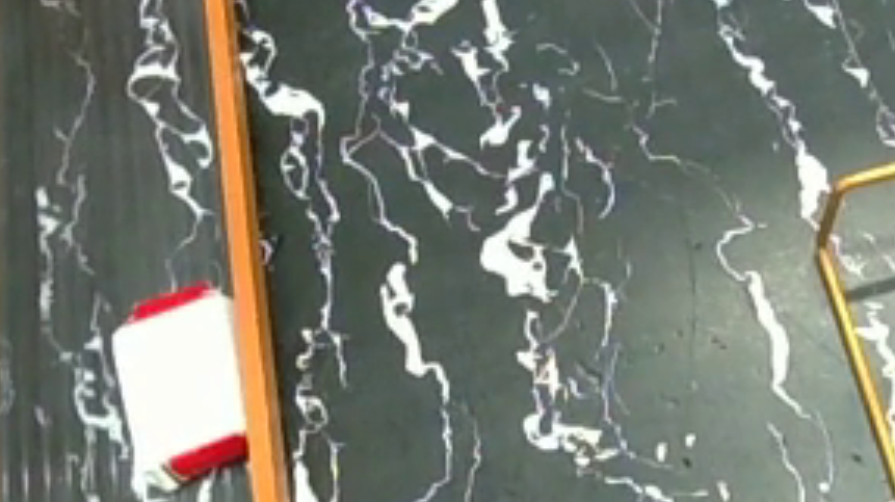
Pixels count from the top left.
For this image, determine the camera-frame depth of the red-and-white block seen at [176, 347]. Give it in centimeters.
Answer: Roughly 50.9 cm from the viewpoint.
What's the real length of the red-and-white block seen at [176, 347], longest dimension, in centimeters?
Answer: I'd guess 7.8 cm.
